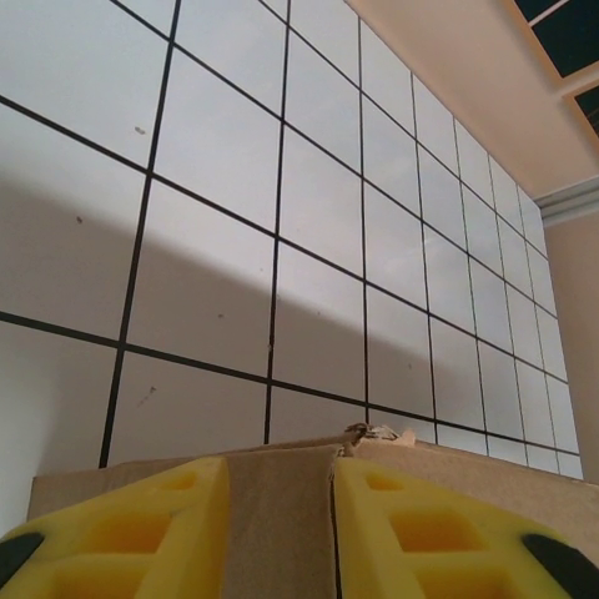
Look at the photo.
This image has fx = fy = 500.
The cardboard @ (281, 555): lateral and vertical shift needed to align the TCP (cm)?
0.0 to the right / 1.3 down

